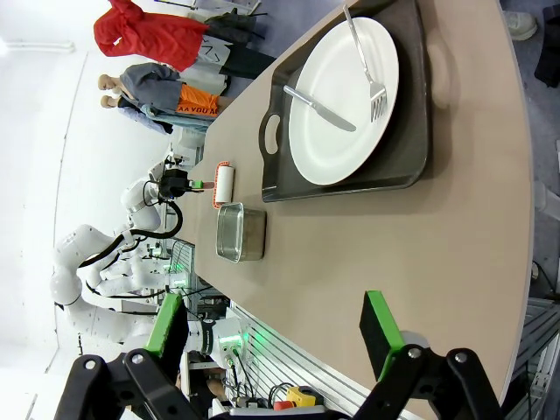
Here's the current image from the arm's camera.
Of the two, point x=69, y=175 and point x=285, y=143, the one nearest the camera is point x=285, y=143.
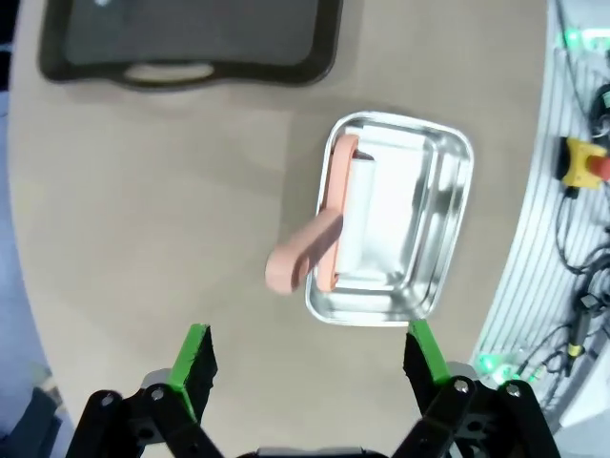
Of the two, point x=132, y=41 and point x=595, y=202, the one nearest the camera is point x=132, y=41.
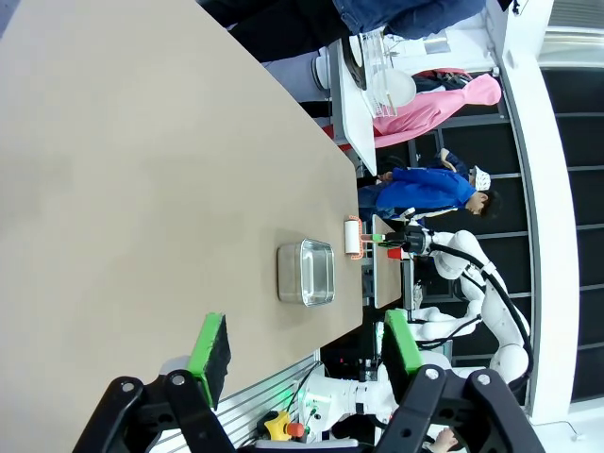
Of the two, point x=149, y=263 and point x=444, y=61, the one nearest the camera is point x=149, y=263.
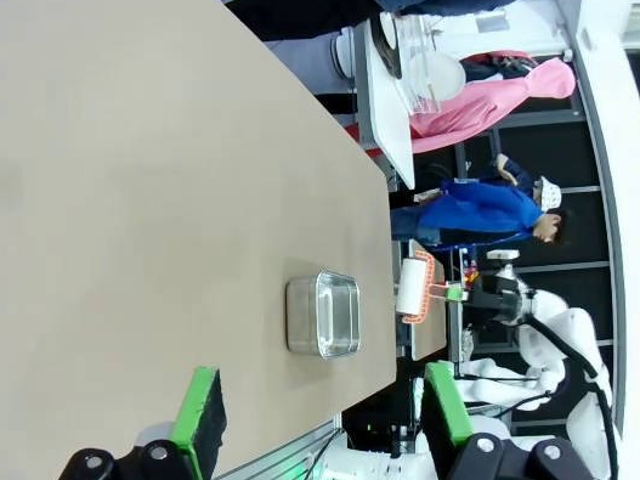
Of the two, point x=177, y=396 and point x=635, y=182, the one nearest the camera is point x=177, y=396.
